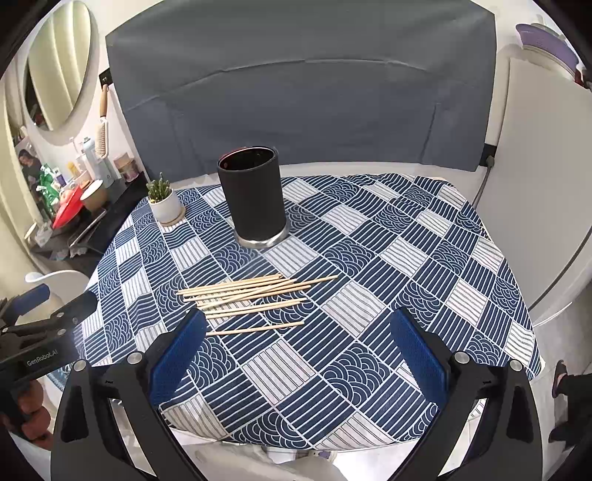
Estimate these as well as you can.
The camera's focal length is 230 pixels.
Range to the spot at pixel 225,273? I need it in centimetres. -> 39.7 centimeters.
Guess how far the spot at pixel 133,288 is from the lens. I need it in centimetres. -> 37.7 centimeters.
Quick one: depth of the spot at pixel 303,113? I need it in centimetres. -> 53.1 centimeters.
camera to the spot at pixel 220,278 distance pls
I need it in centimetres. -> 39.0 centimeters.
